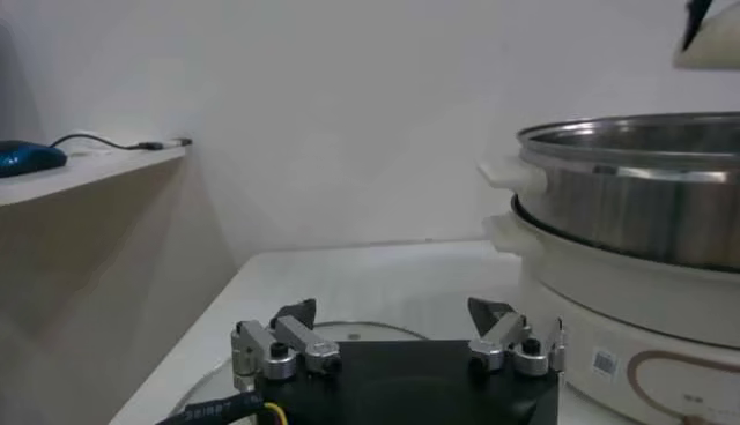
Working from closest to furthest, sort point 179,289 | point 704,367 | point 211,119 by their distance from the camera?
point 704,367 → point 211,119 → point 179,289

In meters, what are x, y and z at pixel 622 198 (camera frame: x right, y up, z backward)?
(0.165, 0.012, -0.250)

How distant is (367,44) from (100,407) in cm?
96.4

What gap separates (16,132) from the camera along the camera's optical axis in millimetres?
676

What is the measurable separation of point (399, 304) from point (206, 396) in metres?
0.244

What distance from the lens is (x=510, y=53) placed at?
0.593 meters

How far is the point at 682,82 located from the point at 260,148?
69.1 centimetres

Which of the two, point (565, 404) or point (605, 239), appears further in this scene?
point (565, 404)

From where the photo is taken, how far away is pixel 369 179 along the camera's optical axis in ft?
2.184

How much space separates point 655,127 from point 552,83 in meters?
0.206

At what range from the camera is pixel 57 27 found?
24.39 inches

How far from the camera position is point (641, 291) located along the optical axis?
0.849 feet

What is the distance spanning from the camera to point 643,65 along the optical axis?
0.586 meters

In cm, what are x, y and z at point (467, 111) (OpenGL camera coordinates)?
(15.5, 17.2, -62.3)

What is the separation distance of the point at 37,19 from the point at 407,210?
0.688m

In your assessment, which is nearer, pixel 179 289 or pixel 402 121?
pixel 402 121

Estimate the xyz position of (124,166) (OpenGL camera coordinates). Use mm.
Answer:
(-344, 68, -519)

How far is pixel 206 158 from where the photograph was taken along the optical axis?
671mm

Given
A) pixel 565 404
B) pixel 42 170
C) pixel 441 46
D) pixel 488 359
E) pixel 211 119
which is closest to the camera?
pixel 488 359

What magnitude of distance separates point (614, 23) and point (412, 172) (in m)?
0.380

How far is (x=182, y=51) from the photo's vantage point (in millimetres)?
620

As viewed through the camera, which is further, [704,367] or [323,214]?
[323,214]

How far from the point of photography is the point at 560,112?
0.615 metres
